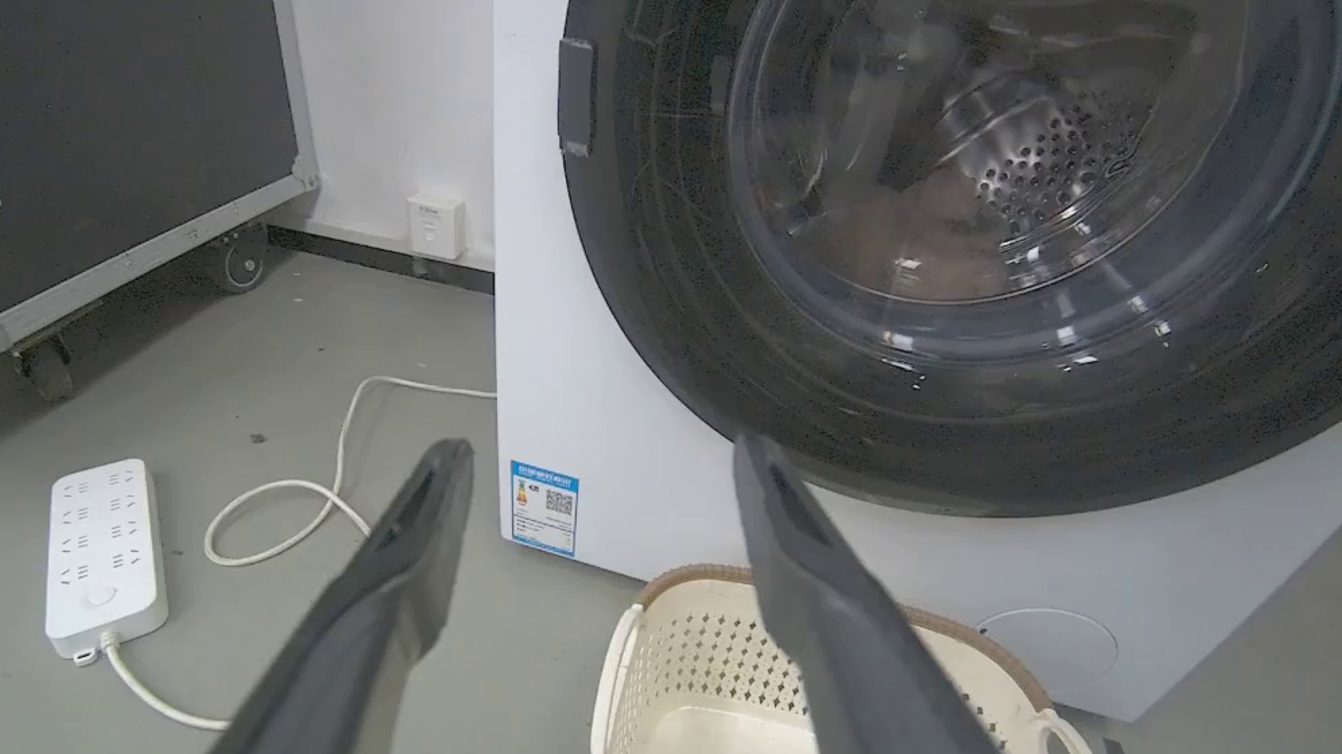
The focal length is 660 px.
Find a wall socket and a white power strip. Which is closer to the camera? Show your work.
Wall socket: at (438, 212), depth ≈ 114.6 cm
White power strip: at (104, 564), depth ≈ 64.5 cm
Compare the depths: 64.5 < 114.6
Closer: white power strip
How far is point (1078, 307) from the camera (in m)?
0.42
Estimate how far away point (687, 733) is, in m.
0.57
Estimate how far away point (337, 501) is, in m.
0.75
